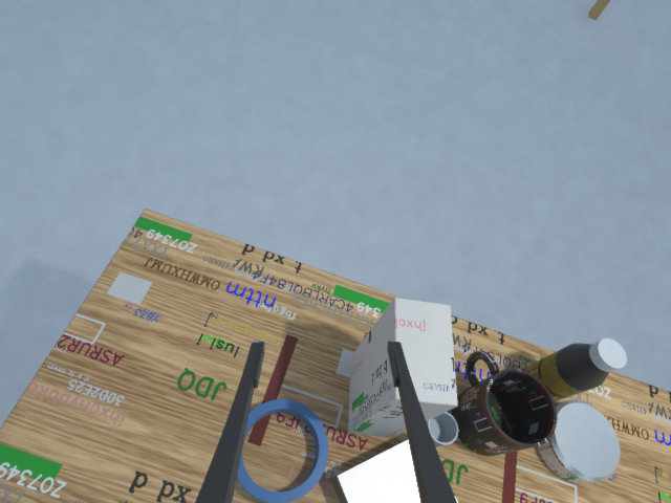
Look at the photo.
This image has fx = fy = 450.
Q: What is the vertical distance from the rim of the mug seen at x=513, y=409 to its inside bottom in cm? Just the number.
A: 8.0
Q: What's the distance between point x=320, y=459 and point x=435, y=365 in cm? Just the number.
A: 17.4
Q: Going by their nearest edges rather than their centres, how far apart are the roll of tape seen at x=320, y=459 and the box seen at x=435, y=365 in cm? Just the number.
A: 2.7
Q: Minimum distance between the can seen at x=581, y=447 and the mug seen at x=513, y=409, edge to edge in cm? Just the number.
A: 2.5
